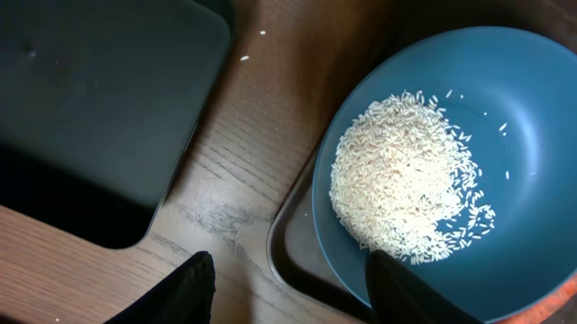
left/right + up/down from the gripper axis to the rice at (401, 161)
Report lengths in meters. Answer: right: 0.084 m, down: 0.024 m
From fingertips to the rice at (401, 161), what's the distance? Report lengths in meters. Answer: 0.156 m
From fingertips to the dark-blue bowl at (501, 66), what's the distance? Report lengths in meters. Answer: 0.201 m
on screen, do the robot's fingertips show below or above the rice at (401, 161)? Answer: below
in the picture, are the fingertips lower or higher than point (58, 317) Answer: higher
